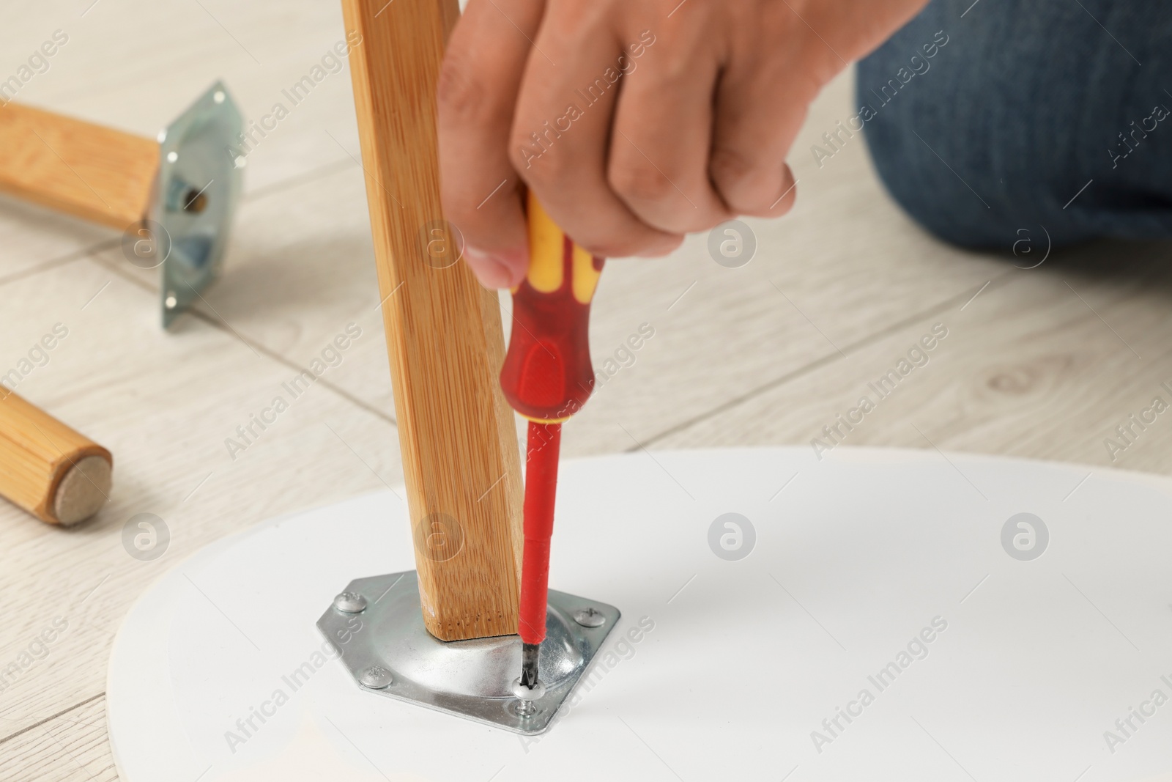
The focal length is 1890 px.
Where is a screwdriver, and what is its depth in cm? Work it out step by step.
Position in the image: (546, 407)
Opposite edges: (525, 713), (536, 199)
Apparent size = √((536 - 525)² + (713 - 199)²) = 514 px
True size ≈ 13.5 cm
Depth = focal length × true size / apparent size = 1890 × 13.5 / 514 = 49.6 cm
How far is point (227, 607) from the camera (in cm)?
62.1
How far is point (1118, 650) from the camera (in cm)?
59.1
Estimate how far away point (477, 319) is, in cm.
54.1
